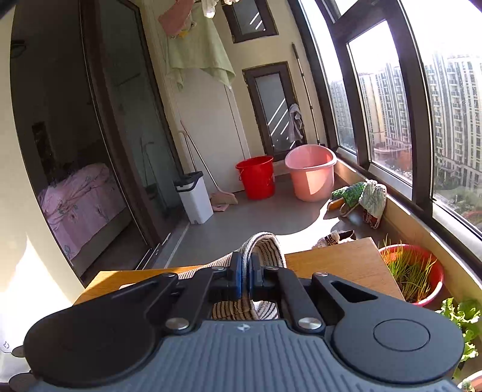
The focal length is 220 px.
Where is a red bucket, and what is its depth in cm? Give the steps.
Pixel: (257, 176)
Endpoints: (240, 180), (274, 176)
Size in pixels = √((274 − 240)² + (180 − 176)²) = 34 px
Actual size ≈ 29.2 cm
Distance from the camera = focal length × actual size / size in pixels = 220 × 29.2 / 34 = 188.9 cm
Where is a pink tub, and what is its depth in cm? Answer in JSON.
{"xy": [312, 172], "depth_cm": 156.5}
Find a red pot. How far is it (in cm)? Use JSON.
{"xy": [413, 271], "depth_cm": 64.1}
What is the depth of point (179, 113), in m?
1.981
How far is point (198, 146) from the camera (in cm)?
208.0
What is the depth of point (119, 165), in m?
1.283
